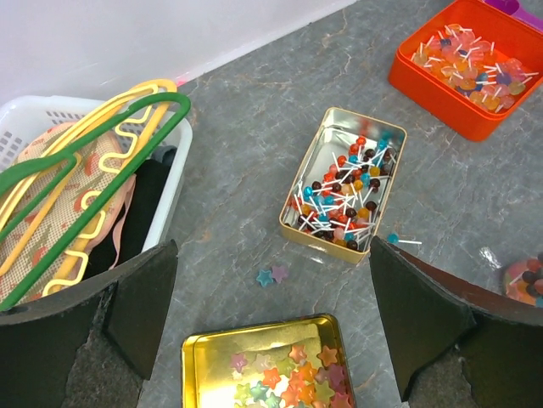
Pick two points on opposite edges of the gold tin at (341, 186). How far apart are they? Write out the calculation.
Physical span ≈ 19.7 cm
Endpoints: (318, 249), (368, 116)
Apparent span = √((368 − 318)² + (249 − 116)²) = 142 px
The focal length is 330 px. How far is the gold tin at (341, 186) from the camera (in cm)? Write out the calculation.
Distance = focal length × physical span / apparent span = 330 × 19.7 / 142 = 45.8 cm
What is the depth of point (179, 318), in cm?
41.5
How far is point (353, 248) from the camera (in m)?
0.418
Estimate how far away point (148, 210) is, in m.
0.380
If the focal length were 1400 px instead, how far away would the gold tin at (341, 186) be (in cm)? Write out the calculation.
Distance = focal length × physical span / apparent span = 1400 × 19.7 / 142 = 194.2 cm
